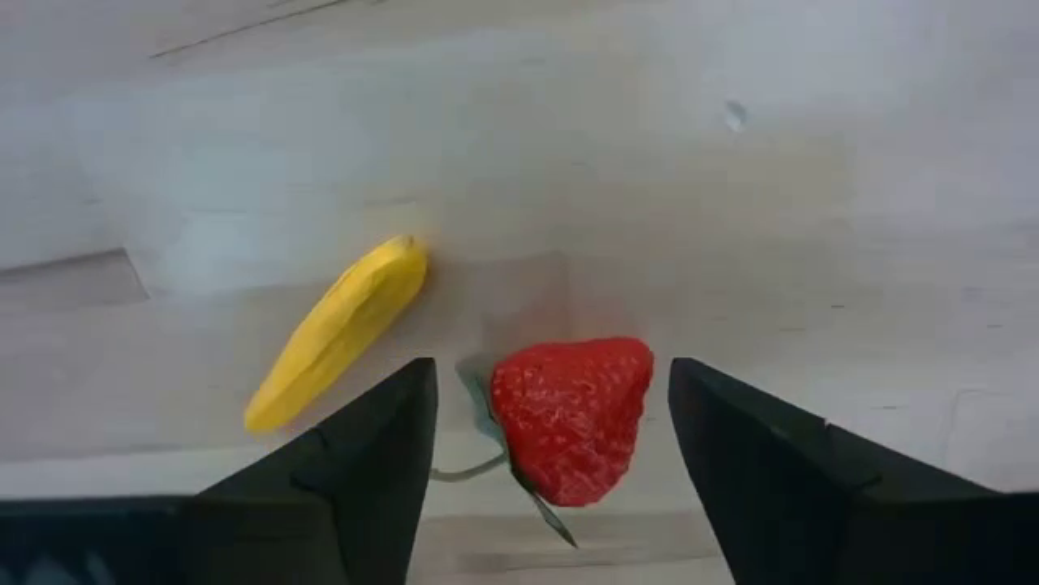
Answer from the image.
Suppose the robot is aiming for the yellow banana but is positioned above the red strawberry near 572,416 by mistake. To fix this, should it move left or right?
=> Left.
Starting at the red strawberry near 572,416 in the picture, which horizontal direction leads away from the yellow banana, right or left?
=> Right.
